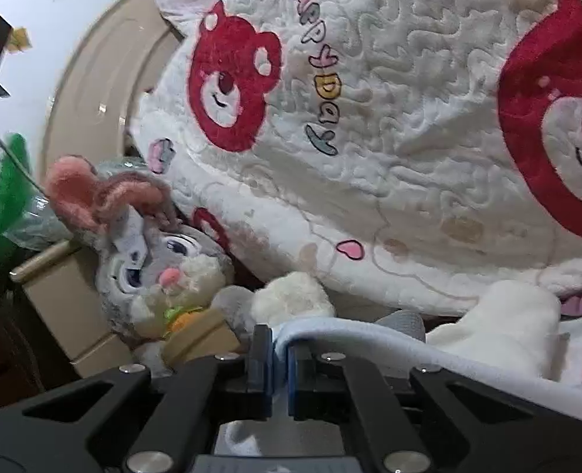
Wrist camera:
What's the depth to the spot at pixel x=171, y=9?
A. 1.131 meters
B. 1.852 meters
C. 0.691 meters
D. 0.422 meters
A
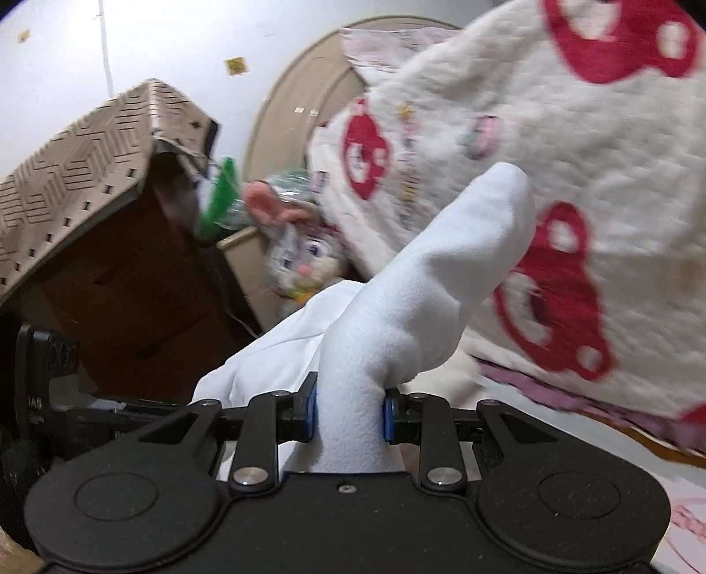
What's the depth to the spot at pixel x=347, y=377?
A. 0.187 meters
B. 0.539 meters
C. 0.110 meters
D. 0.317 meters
C
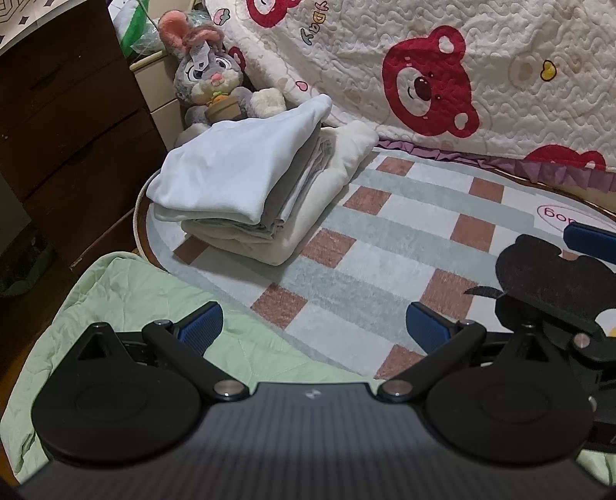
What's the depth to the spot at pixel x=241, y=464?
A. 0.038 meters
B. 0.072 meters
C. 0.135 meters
A
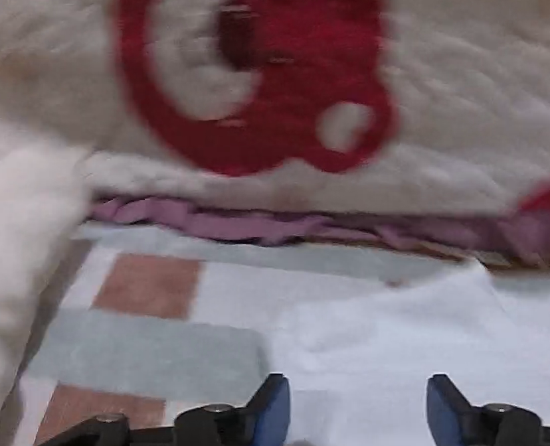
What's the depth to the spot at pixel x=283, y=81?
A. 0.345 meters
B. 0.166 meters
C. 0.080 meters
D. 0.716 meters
A
